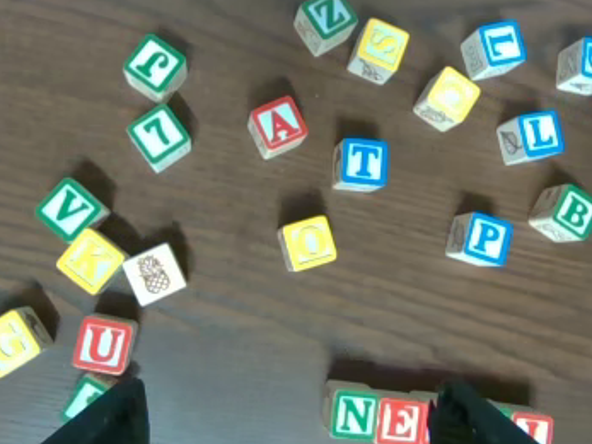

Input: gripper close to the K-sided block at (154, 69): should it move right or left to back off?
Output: right
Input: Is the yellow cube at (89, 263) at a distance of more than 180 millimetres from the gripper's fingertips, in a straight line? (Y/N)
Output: Y
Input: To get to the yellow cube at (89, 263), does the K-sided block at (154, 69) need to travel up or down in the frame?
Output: down
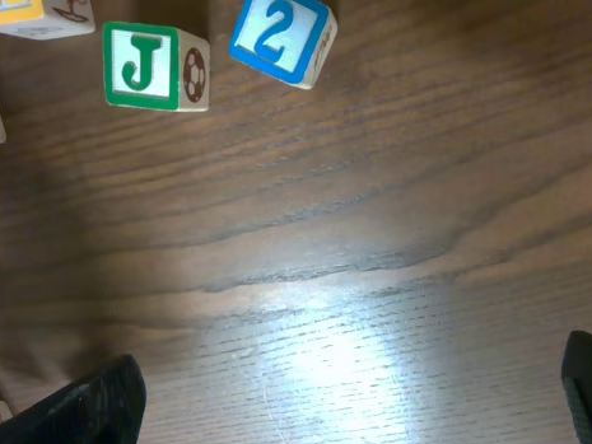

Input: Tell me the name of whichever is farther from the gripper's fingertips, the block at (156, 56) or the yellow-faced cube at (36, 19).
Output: the yellow-faced cube
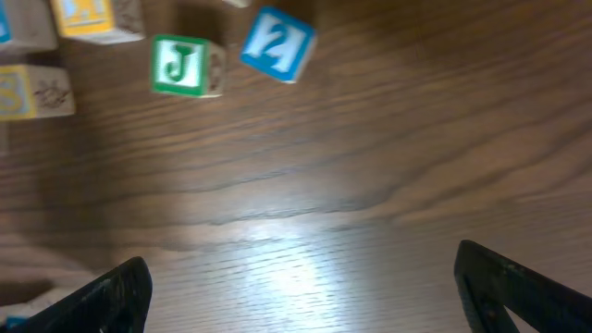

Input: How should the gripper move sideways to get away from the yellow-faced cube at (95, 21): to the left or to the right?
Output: right
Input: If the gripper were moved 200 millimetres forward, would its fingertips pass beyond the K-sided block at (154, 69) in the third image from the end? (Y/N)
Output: N
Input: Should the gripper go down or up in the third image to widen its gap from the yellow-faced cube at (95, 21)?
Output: down
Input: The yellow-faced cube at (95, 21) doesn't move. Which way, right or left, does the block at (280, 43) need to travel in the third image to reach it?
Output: left
